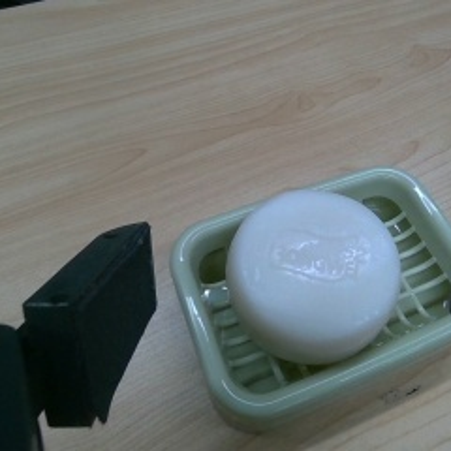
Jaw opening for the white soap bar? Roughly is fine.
~6 cm
